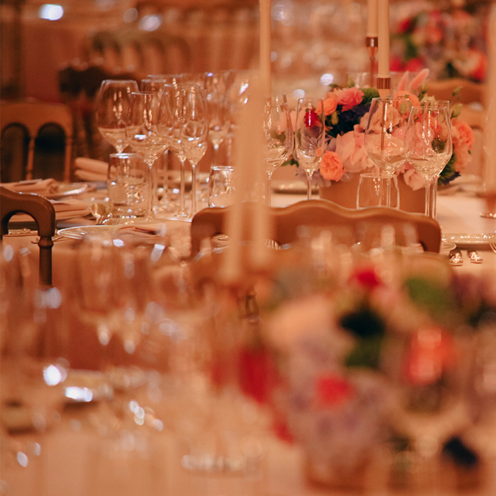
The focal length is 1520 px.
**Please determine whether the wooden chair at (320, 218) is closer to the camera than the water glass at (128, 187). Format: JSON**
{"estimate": true}

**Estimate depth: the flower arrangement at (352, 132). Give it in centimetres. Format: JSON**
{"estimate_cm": 264.7}

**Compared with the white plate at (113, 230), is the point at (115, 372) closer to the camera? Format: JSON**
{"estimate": true}

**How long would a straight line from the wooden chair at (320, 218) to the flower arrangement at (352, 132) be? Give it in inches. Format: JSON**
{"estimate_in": 19.1}

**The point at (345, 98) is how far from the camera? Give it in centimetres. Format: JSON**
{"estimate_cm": 266.8}

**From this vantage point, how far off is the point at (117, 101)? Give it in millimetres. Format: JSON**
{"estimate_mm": 2740}

